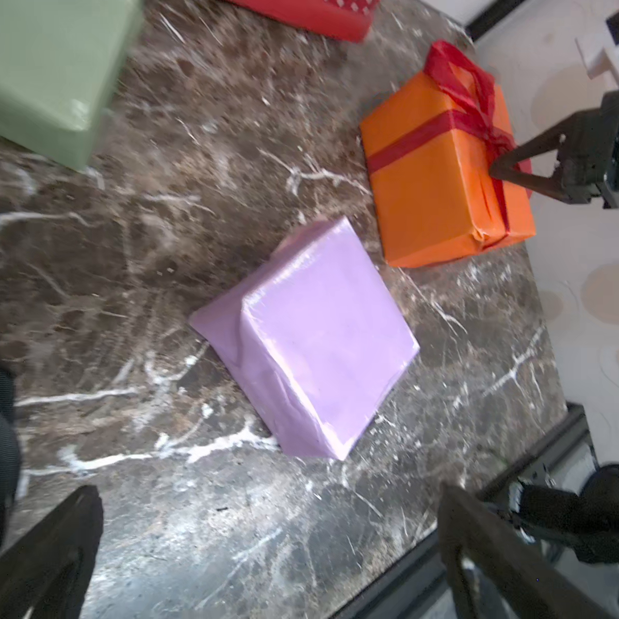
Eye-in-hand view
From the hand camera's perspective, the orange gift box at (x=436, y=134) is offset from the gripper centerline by 3.0 inches up.
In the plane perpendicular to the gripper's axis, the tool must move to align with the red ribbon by 8.4 inches right and 3.6 inches up.
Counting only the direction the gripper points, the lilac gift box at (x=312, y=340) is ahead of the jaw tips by 5.7 inches.
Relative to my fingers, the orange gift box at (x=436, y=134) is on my right.
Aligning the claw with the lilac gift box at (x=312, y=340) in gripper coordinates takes 1.2 inches right and 1.6 inches down.
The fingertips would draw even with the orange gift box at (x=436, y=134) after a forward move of 13.1 inches.
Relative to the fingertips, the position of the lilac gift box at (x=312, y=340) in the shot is higher.
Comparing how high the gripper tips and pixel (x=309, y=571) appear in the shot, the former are higher.
